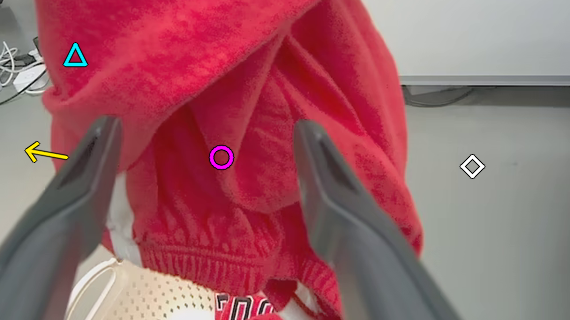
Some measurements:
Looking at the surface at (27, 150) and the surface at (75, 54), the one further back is the surface at (27, 150).
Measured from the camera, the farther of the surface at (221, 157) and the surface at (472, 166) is the surface at (472, 166).
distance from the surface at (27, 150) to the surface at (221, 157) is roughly 40.1in
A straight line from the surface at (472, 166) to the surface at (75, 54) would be 29.2in long.
